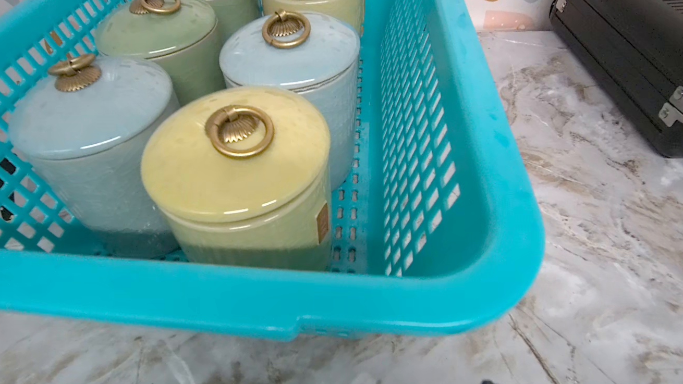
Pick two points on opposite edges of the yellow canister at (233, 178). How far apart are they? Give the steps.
True span ≈ 7.2 cm
Endpoints: (142, 178), (327, 178)
Apparent span = 327 − 142 = 185 px
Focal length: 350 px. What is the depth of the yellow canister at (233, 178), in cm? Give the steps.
Depth = focal length × true span ÷ apparent span = 350 × 7.2 ÷ 185 = 13.6 cm
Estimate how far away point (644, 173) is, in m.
0.240
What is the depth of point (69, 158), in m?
0.157
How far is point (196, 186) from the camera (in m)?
0.131
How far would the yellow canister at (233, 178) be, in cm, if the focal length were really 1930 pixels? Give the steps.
Depth = focal length × true span ÷ apparent span = 1930 × 7.2 ÷ 185 = 75.1 cm
